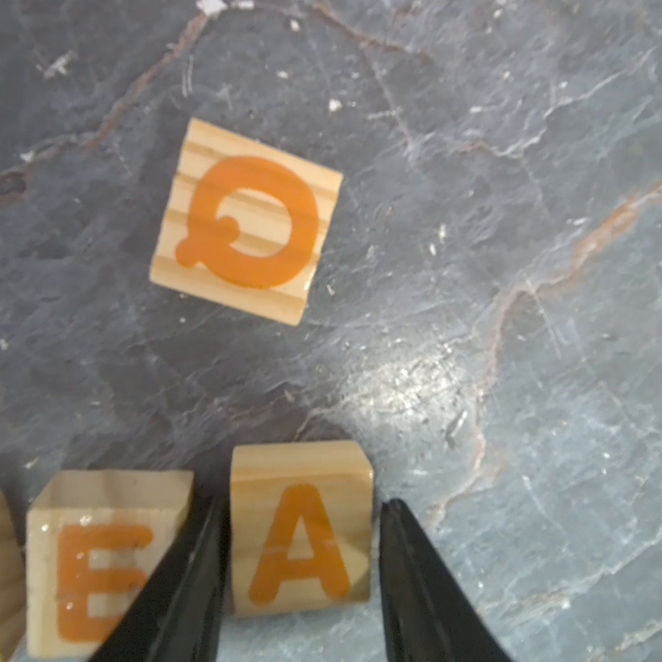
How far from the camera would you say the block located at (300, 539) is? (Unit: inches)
About 3 inches
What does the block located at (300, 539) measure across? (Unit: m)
About 0.03 metres
